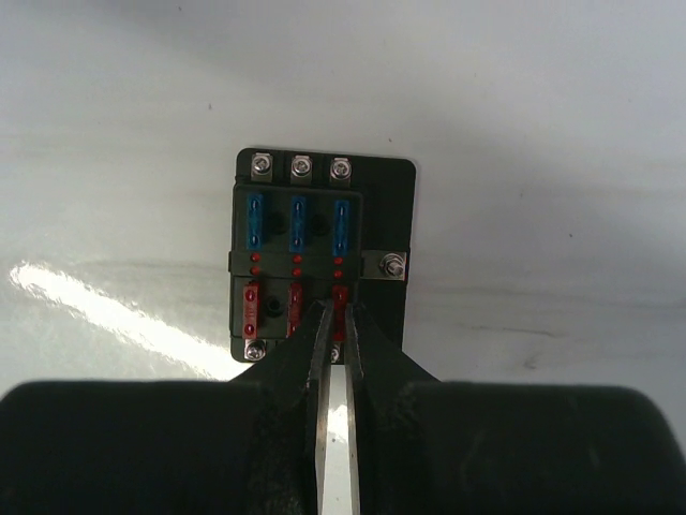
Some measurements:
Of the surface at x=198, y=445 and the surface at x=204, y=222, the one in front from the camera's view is the surface at x=198, y=445.
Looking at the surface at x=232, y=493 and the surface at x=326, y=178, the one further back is the surface at x=326, y=178.
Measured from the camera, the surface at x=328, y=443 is 7 in away.
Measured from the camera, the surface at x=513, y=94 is 7 in away.
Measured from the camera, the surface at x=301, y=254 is 6 in away.
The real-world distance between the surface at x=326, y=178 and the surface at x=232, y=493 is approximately 5 in.
